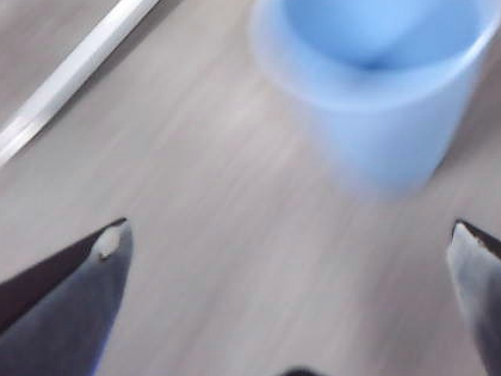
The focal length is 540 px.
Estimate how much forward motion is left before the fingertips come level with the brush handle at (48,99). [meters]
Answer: roughly 0.182 m
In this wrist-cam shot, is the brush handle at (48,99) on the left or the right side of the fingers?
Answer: left
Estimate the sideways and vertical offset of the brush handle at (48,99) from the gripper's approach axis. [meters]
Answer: 0.141 m left, 0.025 m down
